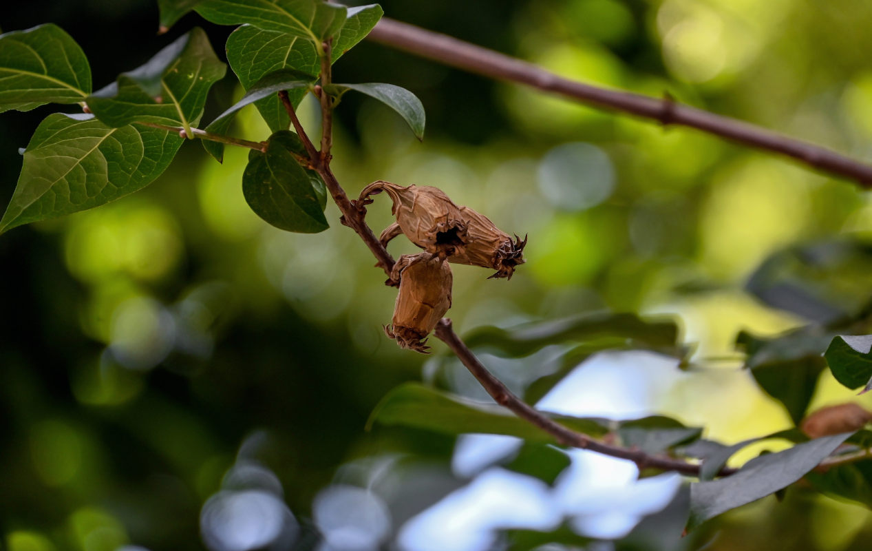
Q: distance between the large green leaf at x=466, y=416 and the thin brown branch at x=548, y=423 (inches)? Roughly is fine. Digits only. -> 3
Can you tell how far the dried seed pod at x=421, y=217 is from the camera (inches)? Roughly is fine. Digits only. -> 10
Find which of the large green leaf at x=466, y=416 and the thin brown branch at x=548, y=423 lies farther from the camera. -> large green leaf
